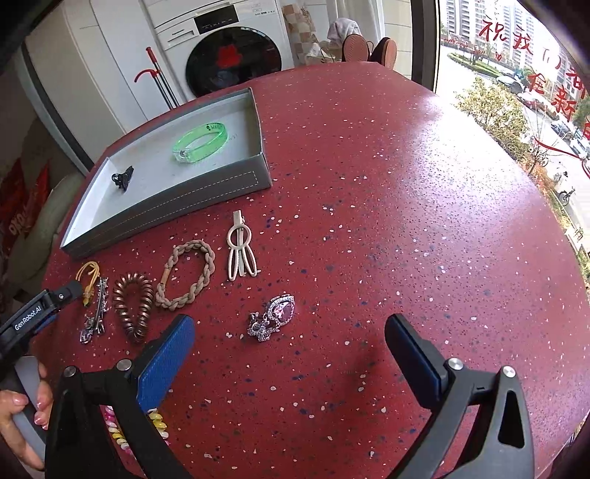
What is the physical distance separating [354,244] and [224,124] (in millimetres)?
257

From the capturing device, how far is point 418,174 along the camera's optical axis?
17.3cm

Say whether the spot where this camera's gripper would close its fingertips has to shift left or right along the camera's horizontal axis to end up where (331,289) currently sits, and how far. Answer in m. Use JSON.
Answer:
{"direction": "right", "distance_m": 0.026}

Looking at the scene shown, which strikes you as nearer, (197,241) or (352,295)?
(352,295)

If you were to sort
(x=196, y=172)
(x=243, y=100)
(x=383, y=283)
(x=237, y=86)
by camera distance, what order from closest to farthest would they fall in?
1. (x=383, y=283)
2. (x=196, y=172)
3. (x=243, y=100)
4. (x=237, y=86)

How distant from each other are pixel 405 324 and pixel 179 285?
0.512 ft

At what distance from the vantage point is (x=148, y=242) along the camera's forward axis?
0.194 metres

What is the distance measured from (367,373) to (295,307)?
0.195ft

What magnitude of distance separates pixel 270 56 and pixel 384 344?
127.8cm

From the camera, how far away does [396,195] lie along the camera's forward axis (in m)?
0.166

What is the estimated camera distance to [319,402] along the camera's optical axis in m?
0.106

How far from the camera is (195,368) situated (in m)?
0.127

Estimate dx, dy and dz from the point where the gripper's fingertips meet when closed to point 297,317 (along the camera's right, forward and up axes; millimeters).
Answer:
(4, 5, -3)

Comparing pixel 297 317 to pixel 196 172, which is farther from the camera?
pixel 196 172

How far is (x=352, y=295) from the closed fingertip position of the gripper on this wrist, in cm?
4.0

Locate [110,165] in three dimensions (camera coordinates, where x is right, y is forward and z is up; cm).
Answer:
(-32.7, 29.7, 15.8)

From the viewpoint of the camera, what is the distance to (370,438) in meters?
0.088

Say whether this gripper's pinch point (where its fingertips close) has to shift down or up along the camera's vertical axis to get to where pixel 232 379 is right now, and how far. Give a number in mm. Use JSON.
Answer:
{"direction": "down", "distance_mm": 42}

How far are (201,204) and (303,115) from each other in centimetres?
18.2

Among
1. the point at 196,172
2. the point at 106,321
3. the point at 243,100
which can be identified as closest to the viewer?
the point at 106,321

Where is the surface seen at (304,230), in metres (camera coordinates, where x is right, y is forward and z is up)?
(0.011, 0.165, 0.015)

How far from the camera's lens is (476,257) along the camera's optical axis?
12.5cm

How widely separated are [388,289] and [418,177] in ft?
0.371

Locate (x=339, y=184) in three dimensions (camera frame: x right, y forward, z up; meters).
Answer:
(0.043, 0.183, 0.057)

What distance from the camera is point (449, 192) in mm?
158

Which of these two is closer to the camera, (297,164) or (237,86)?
(297,164)

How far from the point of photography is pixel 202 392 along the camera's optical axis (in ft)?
0.386
